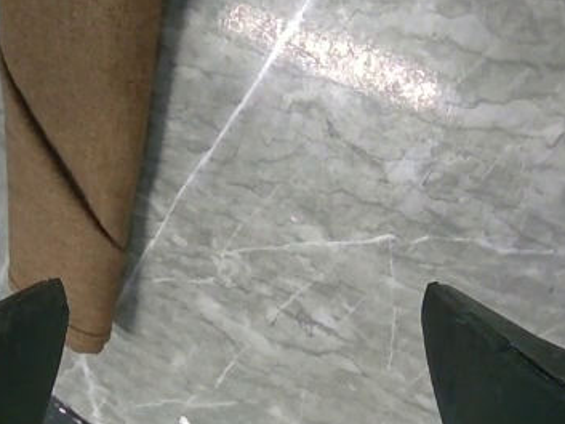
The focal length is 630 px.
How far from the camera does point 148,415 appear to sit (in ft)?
1.346

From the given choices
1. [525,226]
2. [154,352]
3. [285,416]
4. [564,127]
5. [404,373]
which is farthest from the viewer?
[154,352]

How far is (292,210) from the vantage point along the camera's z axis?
27.8 cm

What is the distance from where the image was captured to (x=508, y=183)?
0.732 ft

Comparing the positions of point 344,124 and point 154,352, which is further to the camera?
point 154,352

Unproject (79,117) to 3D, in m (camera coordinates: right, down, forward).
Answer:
(-0.095, -0.044, 0.293)

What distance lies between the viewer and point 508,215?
228 mm

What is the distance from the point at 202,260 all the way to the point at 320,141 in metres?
0.101

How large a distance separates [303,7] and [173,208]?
0.127 meters

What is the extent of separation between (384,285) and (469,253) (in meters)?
0.042

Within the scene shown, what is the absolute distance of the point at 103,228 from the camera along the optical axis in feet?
1.050

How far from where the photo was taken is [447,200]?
23.8cm

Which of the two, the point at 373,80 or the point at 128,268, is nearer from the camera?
the point at 373,80

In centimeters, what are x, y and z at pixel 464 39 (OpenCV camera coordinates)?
(6.1, -5.7, 21.1)

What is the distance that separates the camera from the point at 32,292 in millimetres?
132

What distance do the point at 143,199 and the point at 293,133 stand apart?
0.341 ft

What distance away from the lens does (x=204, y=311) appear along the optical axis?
1.105 ft

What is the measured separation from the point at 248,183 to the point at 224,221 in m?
0.028

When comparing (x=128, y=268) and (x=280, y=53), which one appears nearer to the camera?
(x=280, y=53)

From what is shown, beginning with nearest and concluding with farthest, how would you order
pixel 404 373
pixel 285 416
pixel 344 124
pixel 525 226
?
pixel 525 226
pixel 344 124
pixel 404 373
pixel 285 416

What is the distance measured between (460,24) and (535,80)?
0.100 feet

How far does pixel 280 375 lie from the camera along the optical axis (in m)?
0.325

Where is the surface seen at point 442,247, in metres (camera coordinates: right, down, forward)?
(0.062, 0.014, 0.247)
